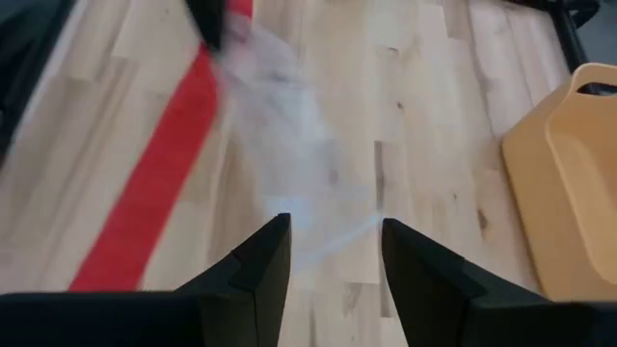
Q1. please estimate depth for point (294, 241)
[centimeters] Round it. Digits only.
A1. 31

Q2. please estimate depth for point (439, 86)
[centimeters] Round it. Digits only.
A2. 43

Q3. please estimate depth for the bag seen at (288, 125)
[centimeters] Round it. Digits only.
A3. 36

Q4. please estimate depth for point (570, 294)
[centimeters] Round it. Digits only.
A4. 32

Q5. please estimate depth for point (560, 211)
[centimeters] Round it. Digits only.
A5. 32

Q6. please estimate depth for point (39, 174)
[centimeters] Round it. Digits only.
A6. 28

